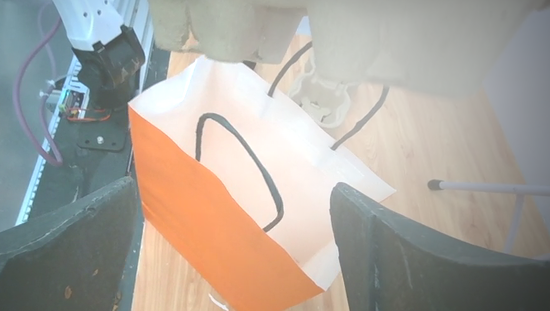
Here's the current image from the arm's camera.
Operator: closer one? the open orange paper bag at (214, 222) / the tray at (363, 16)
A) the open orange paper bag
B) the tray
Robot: B
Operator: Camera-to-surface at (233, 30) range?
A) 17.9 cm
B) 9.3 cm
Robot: A
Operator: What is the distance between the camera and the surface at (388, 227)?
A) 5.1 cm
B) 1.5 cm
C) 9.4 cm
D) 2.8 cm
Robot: C
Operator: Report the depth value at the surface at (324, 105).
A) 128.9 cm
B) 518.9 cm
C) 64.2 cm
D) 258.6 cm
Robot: C
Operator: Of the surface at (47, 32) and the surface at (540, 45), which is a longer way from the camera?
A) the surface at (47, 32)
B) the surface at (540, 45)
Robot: B
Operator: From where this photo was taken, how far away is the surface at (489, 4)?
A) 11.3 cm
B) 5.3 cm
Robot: A
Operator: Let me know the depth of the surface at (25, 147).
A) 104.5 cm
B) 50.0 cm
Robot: B
